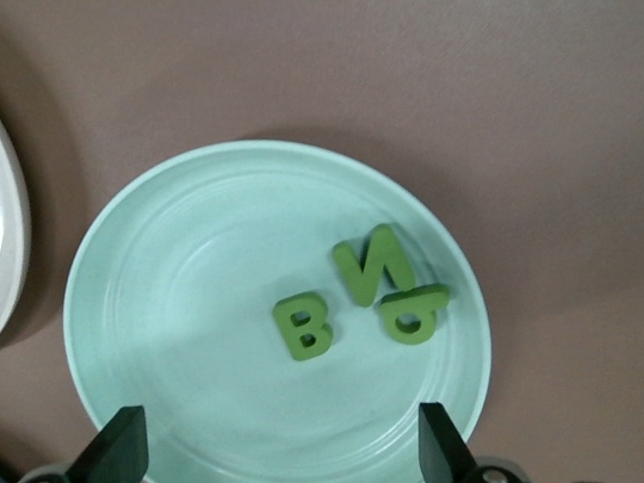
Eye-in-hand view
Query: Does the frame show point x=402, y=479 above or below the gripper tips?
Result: In the frame, point x=402, y=479 is below the gripper tips.
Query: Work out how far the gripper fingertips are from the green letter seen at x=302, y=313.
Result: I'd put it at 6.7 centimeters.
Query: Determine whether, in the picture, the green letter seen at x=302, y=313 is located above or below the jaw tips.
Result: In the picture, the green letter seen at x=302, y=313 is above the jaw tips.
